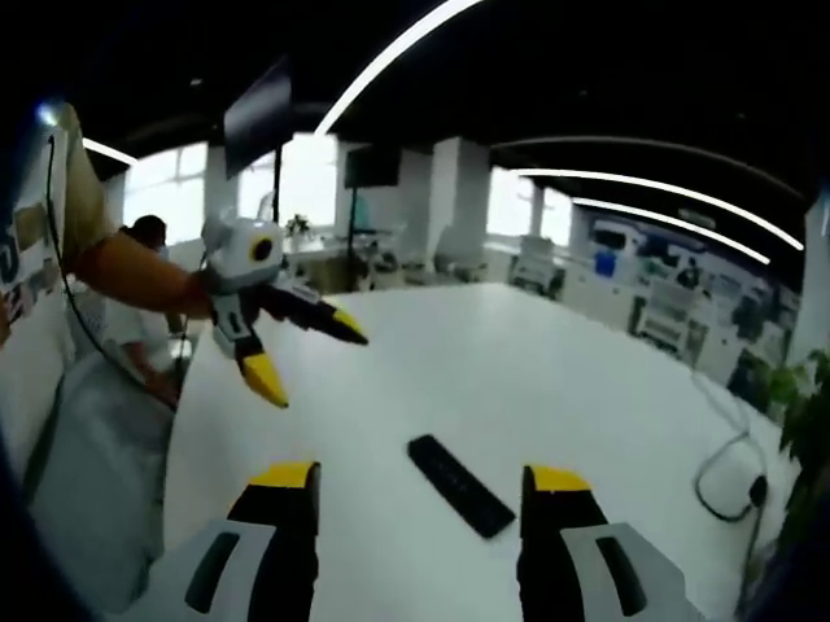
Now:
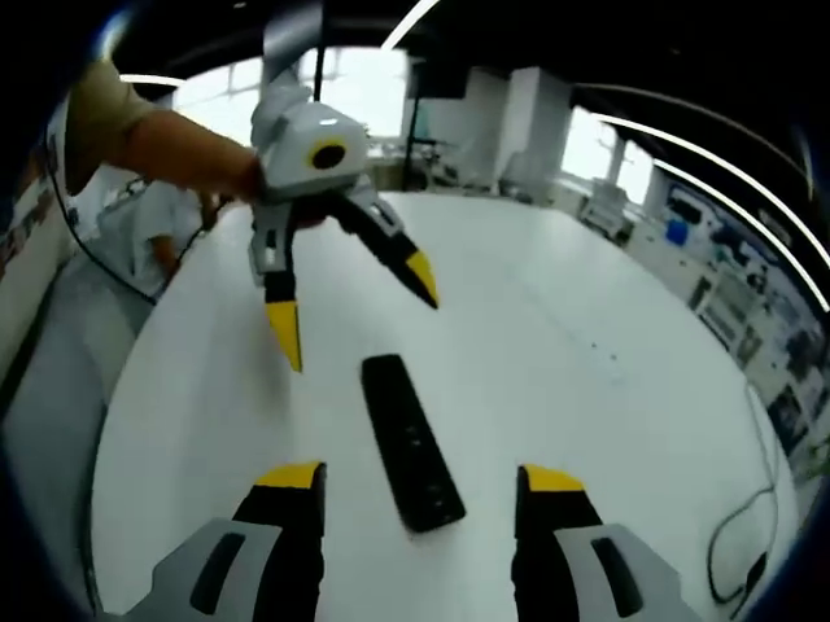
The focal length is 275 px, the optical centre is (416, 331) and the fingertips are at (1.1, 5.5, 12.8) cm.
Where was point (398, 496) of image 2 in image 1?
[463, 514]
